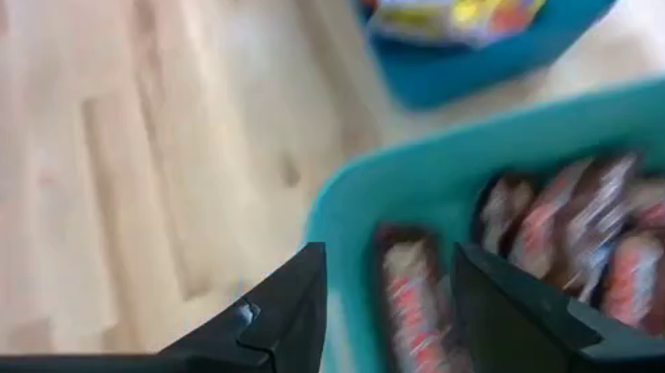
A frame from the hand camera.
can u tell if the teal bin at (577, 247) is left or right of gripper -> Right.
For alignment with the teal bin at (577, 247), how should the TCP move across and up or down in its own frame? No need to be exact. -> 84 millimetres to the right / 34 millimetres down.
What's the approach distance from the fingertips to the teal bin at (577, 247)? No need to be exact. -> 74 millimetres.
